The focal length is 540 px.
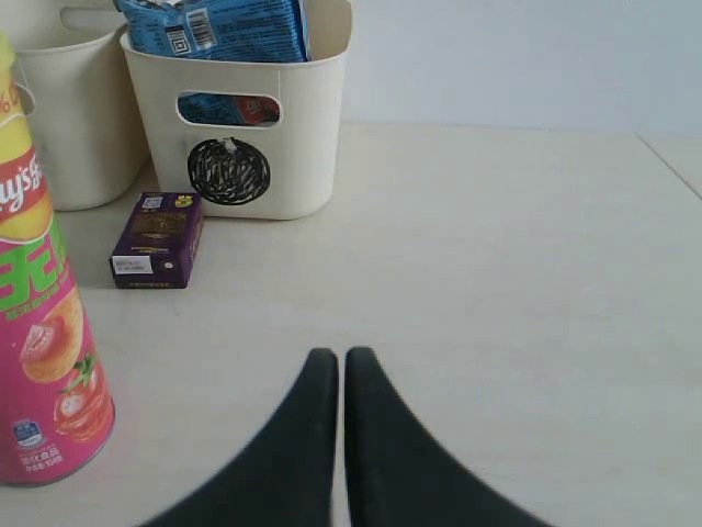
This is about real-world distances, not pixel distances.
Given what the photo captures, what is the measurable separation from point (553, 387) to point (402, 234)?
0.179 metres

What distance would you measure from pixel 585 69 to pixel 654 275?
0.288 m

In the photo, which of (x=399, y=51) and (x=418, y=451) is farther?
(x=399, y=51)

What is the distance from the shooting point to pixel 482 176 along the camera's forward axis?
0.556m

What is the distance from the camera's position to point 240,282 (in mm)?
407

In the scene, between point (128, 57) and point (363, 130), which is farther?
point (363, 130)

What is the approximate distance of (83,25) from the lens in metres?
0.599

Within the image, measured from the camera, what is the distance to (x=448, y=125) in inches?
25.78

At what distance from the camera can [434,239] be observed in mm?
461

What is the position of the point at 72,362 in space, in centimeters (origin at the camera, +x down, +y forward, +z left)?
(5.6, 24.8, 12.6)

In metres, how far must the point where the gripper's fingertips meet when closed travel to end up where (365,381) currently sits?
0.023

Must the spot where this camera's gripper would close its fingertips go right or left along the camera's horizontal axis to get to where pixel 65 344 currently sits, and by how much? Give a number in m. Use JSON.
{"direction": "left", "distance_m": 0.125}

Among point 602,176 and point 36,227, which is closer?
point 36,227

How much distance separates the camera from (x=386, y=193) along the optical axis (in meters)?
0.521

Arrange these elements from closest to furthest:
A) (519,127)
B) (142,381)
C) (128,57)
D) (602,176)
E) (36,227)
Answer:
1. (36,227)
2. (142,381)
3. (128,57)
4. (602,176)
5. (519,127)

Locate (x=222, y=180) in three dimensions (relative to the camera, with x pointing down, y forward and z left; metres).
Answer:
(-0.049, 0.445, 0.104)

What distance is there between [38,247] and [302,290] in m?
0.210

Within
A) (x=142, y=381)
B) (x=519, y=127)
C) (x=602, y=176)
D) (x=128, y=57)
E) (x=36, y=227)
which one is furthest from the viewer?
(x=519, y=127)

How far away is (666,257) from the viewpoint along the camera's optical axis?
0.452 m

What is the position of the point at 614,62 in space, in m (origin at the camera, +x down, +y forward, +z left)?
(-0.199, 0.610, -0.297)

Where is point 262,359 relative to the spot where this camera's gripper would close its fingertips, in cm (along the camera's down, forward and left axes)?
(4.4, 22.5, 5.5)

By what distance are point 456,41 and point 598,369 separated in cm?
39.6

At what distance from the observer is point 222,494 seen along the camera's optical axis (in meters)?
0.065

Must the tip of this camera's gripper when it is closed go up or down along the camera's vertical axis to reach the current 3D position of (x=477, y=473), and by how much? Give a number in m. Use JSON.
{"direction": "down", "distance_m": 0.091}

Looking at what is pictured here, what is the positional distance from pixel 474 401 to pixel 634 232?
25.7cm

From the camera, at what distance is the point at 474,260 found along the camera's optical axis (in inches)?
17.26

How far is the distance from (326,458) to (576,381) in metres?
0.308
